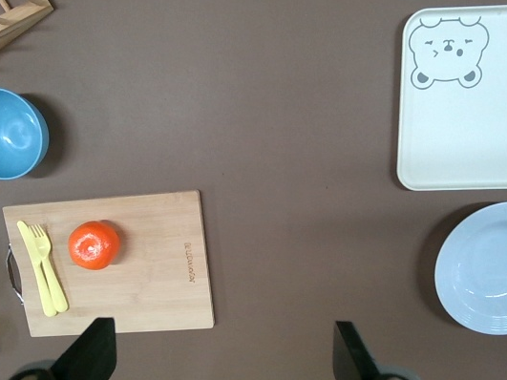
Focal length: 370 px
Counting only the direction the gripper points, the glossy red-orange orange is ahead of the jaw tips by 38.9 centimeters.
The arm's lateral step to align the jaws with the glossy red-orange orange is 22.2 centimeters left.
